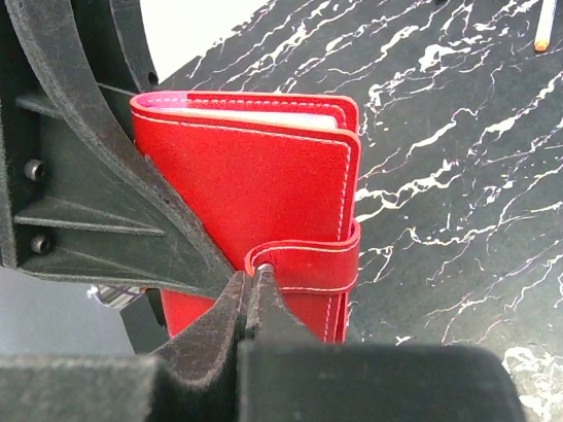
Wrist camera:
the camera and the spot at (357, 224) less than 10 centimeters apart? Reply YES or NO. NO
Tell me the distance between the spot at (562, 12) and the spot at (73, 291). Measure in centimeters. 67.0 centimeters
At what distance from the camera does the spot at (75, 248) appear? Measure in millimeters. Close to 164 millimeters.
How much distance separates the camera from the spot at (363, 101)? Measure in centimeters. 53.8 centimeters or so.
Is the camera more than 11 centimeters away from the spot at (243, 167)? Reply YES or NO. YES
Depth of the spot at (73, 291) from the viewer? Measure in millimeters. I'd estimate 579 millimeters.
